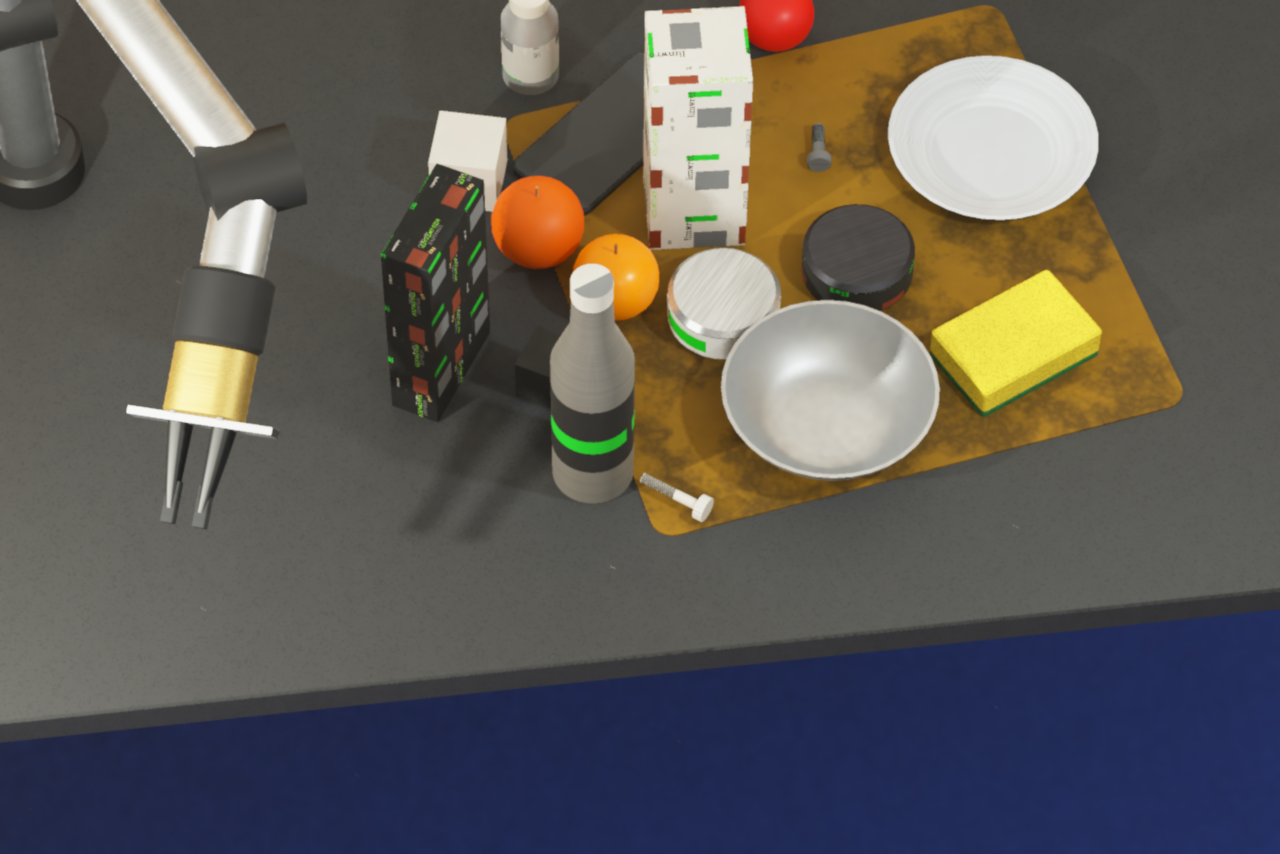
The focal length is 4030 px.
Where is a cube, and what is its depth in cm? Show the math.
Pixel: (472, 149)
Opposite edges: (431, 151), (505, 166)
Span in the image = sqrt((505 - 431)**2 + (166 - 151)**2) = 76 px
Physical span ~ 5.7 cm
Distance = focal length * physical span / span in the image = 4030 * 5.7 / 76 = 302.2 cm
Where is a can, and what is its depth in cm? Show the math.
Pixel: (719, 299)
Opposite edges: (676, 337), (759, 258)
Span in the image = sqrt((759 - 676)**2 + (337 - 258)**2) = 115 px
Physical span ~ 8.9 cm
Distance = focal length * physical span / span in the image = 4030 * 8.9 / 115 = 311.9 cm
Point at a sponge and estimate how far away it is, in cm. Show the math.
Pixel: (1015, 343)
Opposite edges: (949, 378), (1080, 307)
Span in the image = sqrt((1080 - 949)**2 + (378 - 307)**2) = 149 px
Physical span ~ 11.4 cm
Distance = focal length * physical span / span in the image = 4030 * 11.4 / 149 = 308.3 cm
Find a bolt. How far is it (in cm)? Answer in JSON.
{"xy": [819, 153], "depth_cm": 312.5}
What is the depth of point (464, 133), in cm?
309.4
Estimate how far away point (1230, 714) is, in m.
3.635
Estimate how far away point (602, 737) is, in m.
3.617
